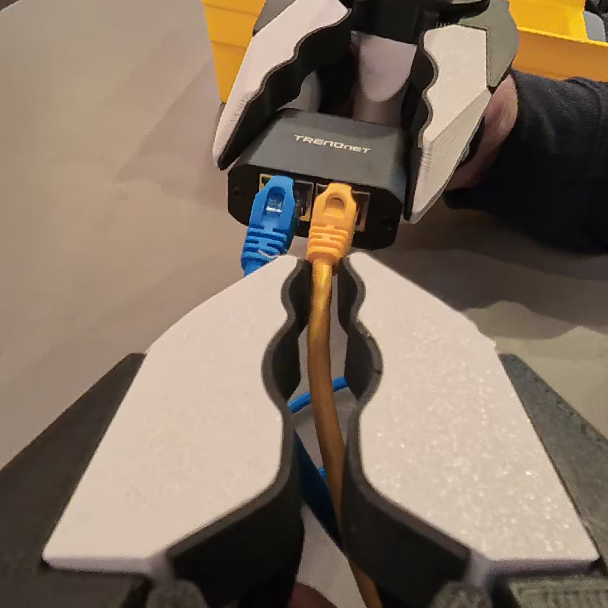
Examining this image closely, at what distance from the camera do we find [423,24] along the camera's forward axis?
0.225 meters

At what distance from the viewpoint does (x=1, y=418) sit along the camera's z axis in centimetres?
25.9

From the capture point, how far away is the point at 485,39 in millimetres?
213

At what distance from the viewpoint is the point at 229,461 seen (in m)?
0.075

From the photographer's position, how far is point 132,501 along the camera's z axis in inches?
2.76

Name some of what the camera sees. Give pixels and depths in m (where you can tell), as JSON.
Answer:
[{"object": "blue cord plug", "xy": [269, 219]}, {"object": "switch", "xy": [323, 163], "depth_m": 0.164}, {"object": "orange cord plug", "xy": [328, 223]}]
